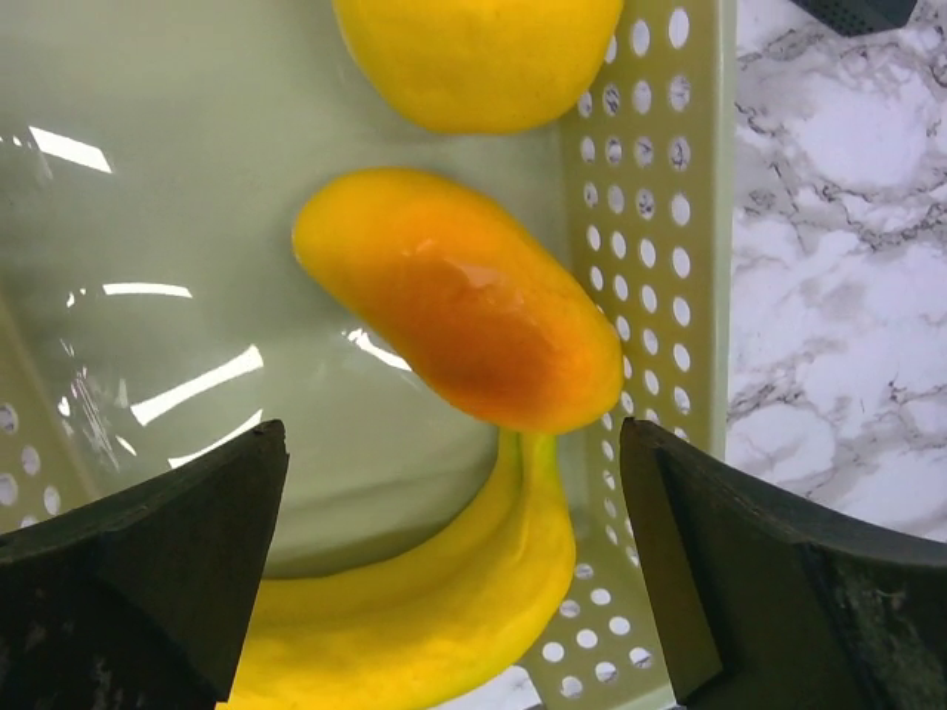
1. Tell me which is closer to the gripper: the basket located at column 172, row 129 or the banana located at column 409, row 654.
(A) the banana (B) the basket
A
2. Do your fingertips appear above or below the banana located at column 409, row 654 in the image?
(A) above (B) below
A
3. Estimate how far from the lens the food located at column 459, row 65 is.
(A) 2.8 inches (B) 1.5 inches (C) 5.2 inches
C
